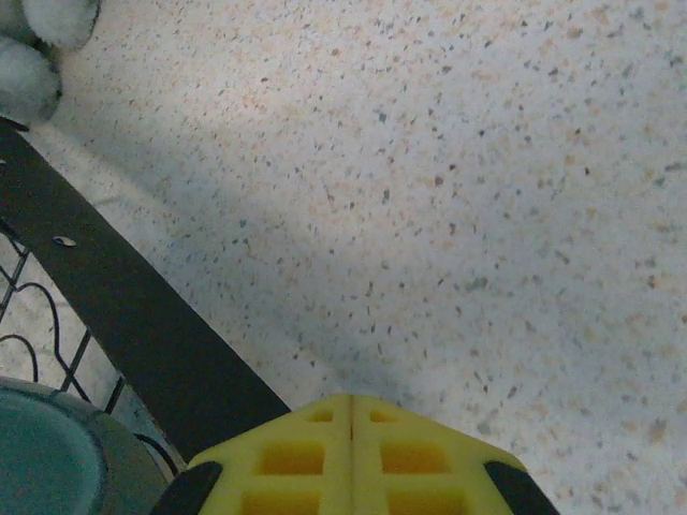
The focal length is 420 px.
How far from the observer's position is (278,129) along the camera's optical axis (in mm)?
189

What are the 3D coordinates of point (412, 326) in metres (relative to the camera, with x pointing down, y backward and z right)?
(0.022, -0.144, 0.023)

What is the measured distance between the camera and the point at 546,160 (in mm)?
129

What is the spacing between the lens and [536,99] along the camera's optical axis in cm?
13.3

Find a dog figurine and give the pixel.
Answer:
[38, 43]

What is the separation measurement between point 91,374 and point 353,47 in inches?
8.55

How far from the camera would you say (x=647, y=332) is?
110 mm

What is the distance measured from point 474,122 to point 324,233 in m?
0.069

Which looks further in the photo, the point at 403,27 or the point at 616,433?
the point at 403,27

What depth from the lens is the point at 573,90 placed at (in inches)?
5.04

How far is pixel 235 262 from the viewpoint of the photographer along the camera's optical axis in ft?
0.628

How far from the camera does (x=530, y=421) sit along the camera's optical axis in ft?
0.399

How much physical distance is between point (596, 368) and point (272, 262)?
0.405 ft

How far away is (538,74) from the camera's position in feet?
0.440

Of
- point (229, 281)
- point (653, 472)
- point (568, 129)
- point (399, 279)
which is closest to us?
point (653, 472)

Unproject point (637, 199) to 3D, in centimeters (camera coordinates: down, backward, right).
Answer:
(-1.7, -11.6, 8.1)

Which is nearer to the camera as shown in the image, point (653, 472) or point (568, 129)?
point (653, 472)

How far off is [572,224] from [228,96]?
0.170 meters
